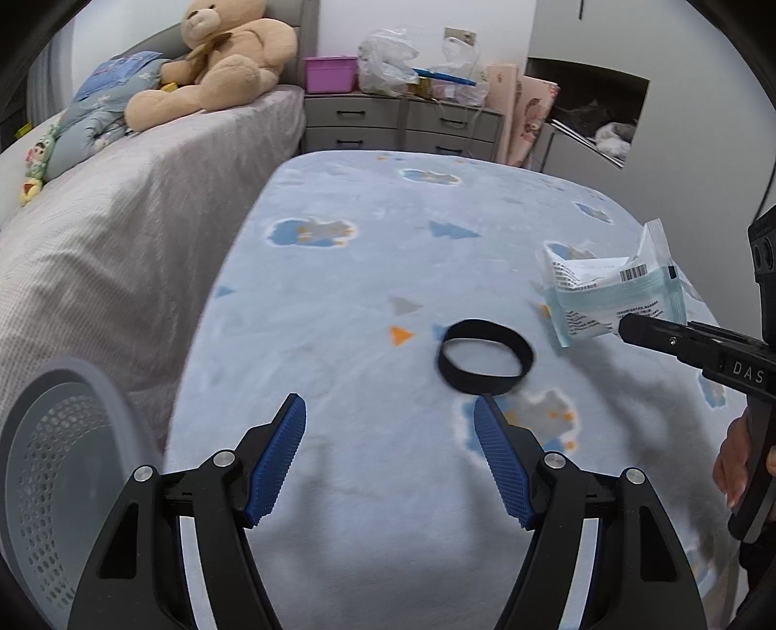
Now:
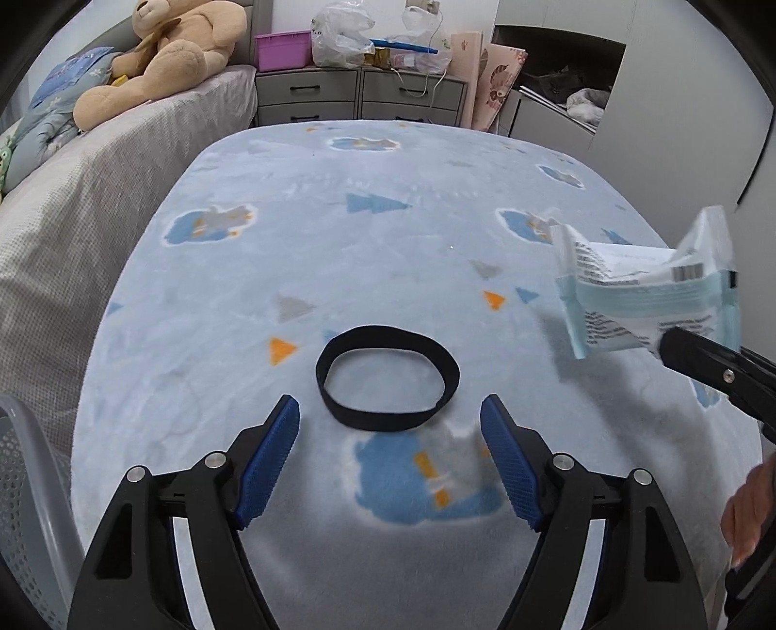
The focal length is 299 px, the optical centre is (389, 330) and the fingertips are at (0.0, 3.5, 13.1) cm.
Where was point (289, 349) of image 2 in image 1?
[407, 335]
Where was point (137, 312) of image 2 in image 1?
[254, 297]
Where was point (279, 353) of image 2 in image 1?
[399, 337]
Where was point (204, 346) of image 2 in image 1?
[332, 329]
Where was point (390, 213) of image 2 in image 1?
[465, 240]
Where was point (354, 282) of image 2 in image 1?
[448, 291]
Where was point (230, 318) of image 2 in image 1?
[351, 309]
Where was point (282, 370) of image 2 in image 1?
[403, 349]
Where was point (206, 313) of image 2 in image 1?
[329, 303]
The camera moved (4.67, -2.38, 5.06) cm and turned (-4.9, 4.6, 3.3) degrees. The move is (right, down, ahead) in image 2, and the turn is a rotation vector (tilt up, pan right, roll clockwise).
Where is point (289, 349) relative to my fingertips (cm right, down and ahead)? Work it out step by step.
Same point in image 1: (407, 335)
Lens distortion: small
Without the rotation = (407, 335) rotated by (4.9, -4.6, -3.3) degrees = (383, 309)
Parallax in x = 383 − 289 = 94 px
Pixels from centre = 383 − 389 = -6 px
Depth = (focal length × move right − pixels from centre × move ahead) / parallax = (299 × 4.67 − (-6) × 5.06) / 94 = (1396.33 − (-30.36)) / 94 = 1426.69 / 94 = 15.2 cm
Right of the camera ≈ -5.3 cm
Down from the camera ≈ 1.0 cm
Offset = (right, down, depth) − fingertips = (-5.3, 1.0, 15.2) − (0.0, 3.5, 13.1) = (-5.3, -2.5, 2.1) cm
Between the fingers? no
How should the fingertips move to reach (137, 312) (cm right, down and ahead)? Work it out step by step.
Same point in image 1: (254, 297)
Lens distortion: too large to triangulate
Depth by eye ≈ 14.5 cm
Right of the camera ≈ -16.8 cm
Down from the camera ≈ -1.2 cm
Offset = (right, down, depth) − fingertips = (-16.8, -1.2, 14.5) − (0.0, 3.5, 13.1) = (-16.8, -4.7, 1.4) cm
Between the fingers? no
